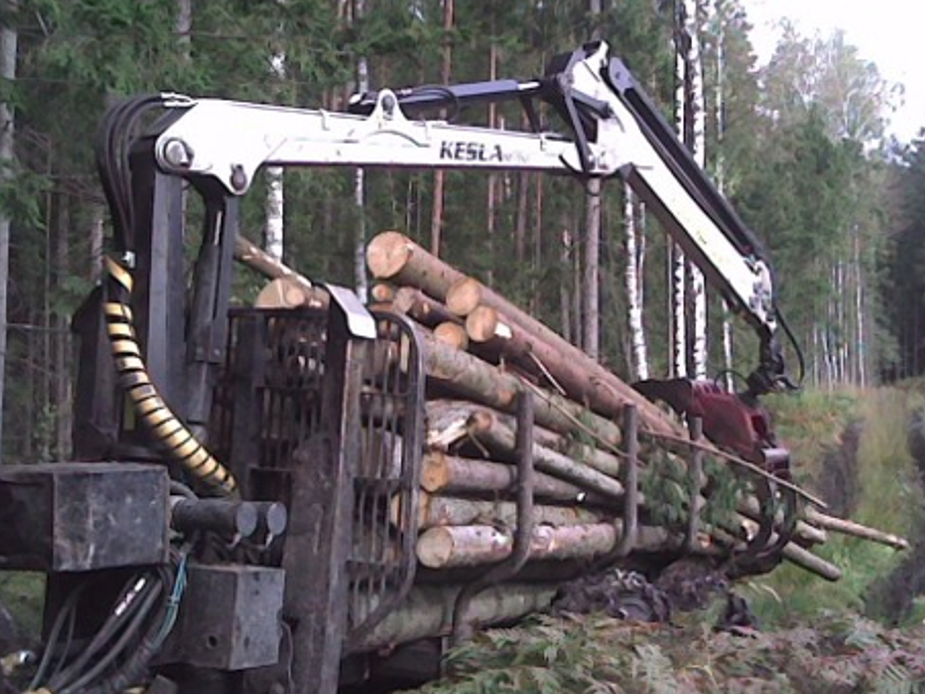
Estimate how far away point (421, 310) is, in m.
7.301
